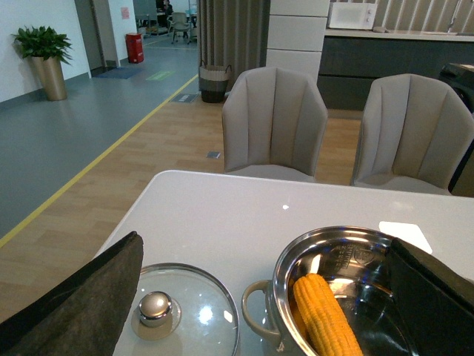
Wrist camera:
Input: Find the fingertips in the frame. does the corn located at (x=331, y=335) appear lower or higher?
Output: Lower
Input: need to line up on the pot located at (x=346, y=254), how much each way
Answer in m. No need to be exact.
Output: 0.15 m right, 0.24 m down
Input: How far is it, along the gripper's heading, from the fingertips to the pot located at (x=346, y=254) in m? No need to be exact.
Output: Approx. 0.25 m
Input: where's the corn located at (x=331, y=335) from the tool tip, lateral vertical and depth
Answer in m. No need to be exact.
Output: 0.10 m right, 0.24 m down, 0.12 m forward
